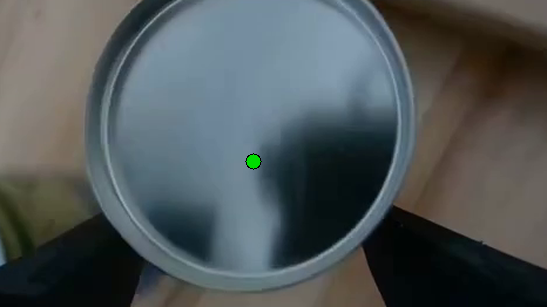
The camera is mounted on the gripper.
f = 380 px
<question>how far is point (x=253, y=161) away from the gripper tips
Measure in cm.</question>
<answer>3.7</answer>
